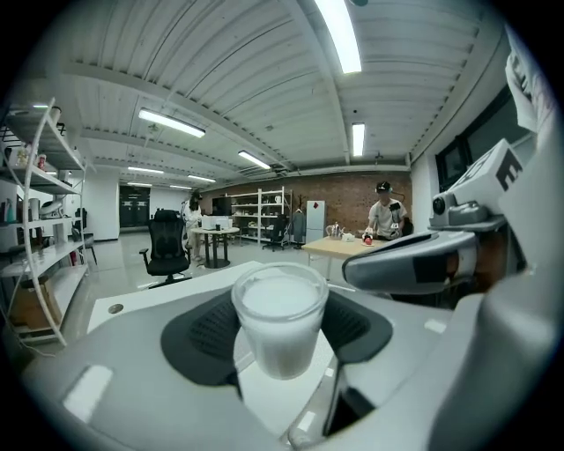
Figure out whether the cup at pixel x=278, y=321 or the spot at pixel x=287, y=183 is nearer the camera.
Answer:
The cup at pixel x=278, y=321.
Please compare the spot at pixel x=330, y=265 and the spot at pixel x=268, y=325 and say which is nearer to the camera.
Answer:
The spot at pixel x=268, y=325.
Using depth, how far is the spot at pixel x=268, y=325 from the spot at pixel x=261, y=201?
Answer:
About 3.7 meters.
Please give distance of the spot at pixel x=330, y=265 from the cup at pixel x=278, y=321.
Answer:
About 1.6 meters.
